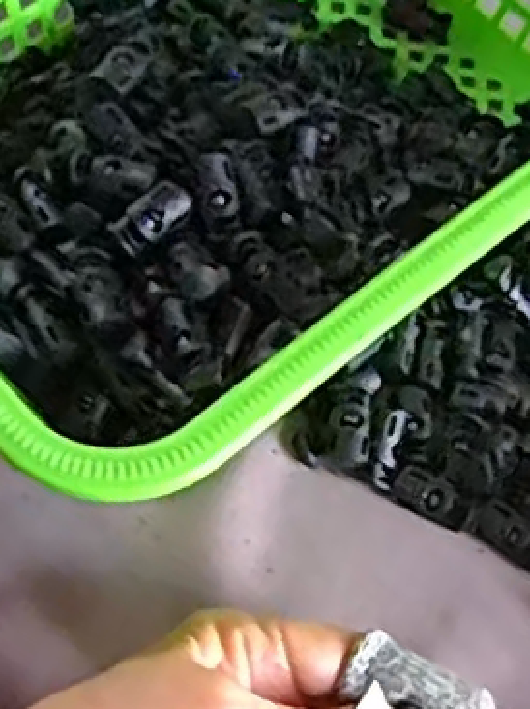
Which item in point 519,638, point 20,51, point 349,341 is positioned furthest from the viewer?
point 20,51

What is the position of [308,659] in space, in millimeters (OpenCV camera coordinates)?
(12, 85, 294)

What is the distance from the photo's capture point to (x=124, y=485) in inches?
10.70

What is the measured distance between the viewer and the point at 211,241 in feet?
1.116

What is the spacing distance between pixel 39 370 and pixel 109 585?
0.072 meters

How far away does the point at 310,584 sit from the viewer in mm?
344

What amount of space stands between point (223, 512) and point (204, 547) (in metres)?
0.014

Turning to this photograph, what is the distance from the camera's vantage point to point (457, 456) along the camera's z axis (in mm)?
363

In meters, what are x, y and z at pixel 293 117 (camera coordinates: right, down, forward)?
(0.009, -0.077, 0.367)

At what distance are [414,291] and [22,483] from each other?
14.5 cm

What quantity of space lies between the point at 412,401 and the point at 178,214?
103 mm

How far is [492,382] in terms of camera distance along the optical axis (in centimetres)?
37.7

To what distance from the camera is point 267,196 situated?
0.349 meters

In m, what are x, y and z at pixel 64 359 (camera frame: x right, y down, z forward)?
(-0.061, 0.002, 0.328)

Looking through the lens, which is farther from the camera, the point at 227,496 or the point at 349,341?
the point at 227,496

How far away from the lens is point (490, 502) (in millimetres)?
351

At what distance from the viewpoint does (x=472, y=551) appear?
0.355 metres

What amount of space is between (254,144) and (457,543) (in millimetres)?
146

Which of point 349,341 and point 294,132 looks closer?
point 349,341

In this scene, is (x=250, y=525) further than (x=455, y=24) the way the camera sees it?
No

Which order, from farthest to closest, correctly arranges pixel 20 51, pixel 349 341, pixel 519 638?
pixel 20 51, pixel 519 638, pixel 349 341

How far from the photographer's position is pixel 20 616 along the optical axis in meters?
0.330

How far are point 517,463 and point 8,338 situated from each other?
172 millimetres
